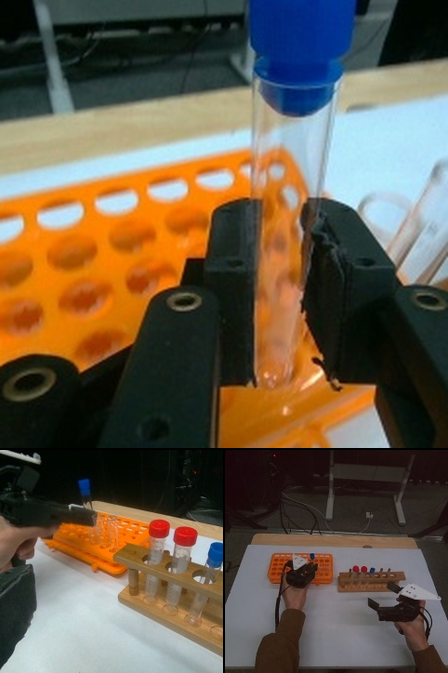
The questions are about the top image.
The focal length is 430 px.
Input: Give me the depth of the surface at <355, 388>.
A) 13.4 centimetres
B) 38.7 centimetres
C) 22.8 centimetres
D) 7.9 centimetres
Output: A)
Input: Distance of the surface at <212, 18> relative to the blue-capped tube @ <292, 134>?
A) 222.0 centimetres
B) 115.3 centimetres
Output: A)
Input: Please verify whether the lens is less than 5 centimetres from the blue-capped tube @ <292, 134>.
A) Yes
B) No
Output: B)
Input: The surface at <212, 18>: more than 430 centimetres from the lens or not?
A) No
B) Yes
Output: A)
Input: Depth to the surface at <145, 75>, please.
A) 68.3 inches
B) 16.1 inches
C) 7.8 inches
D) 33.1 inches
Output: A)
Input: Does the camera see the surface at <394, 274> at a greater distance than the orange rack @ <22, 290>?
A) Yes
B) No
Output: B)
